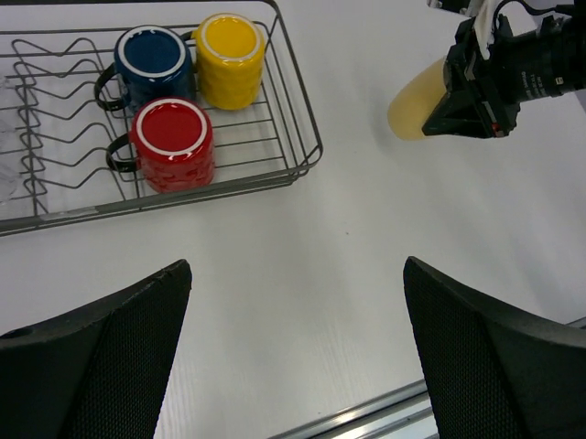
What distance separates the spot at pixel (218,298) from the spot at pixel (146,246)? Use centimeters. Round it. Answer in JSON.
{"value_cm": 11}

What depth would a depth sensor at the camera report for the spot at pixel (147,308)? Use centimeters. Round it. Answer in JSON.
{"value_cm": 11}

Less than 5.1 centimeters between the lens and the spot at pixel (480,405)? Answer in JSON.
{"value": false}

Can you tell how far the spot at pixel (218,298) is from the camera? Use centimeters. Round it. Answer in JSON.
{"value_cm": 43}

